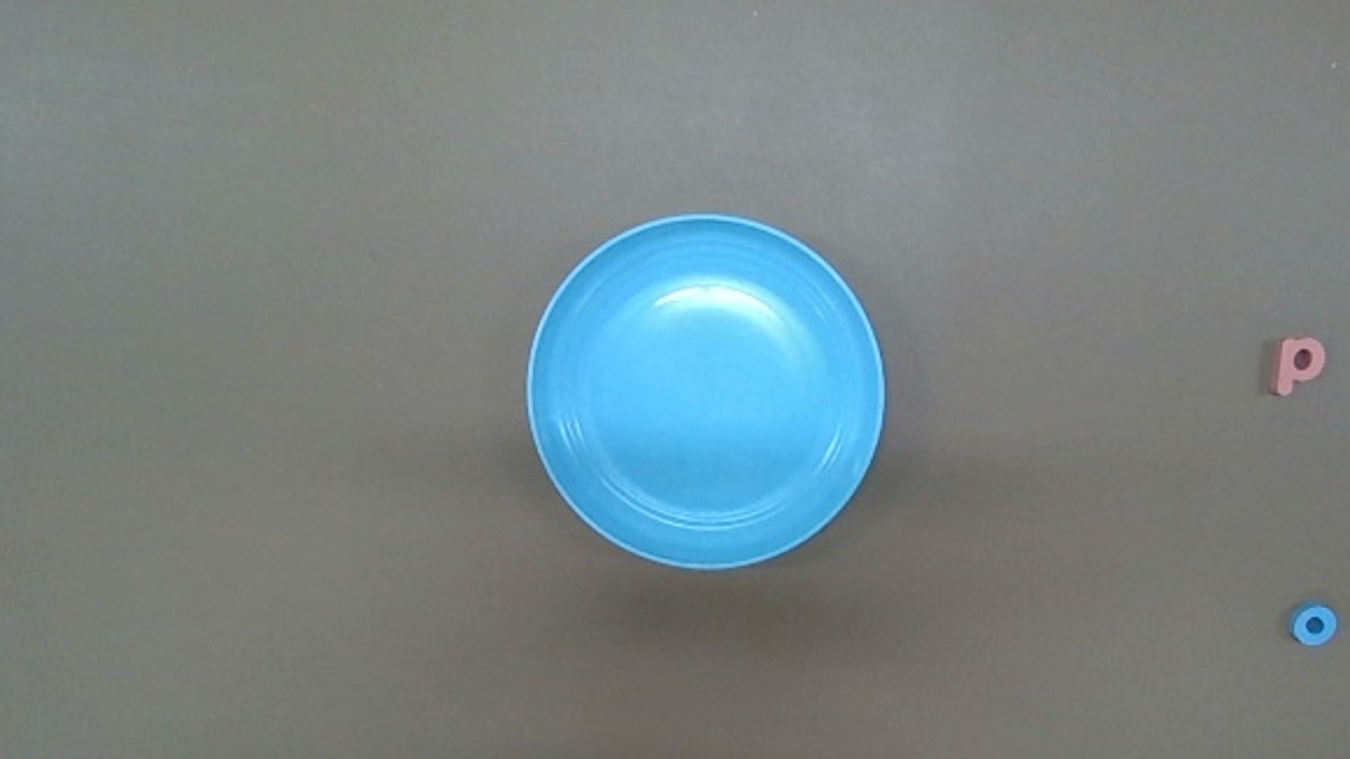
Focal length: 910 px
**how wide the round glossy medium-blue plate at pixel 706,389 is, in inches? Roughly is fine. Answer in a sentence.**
The round glossy medium-blue plate at pixel 706,389 is approximately 8 in in width.

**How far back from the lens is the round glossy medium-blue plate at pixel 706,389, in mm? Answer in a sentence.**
The z-distance from the camera to the round glossy medium-blue plate at pixel 706,389 is 517 mm.

